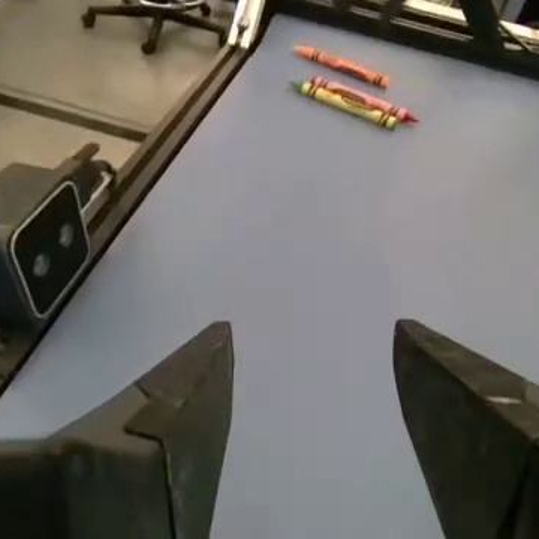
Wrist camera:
> Would shoving the red crayon seen at (378,104) leftward bring it closer to the middle of the picture?
Yes
> Which side of the gripper, from the camera's view, would an incorrect description put the red crayon seen at (378,104) on, right or left?
Left
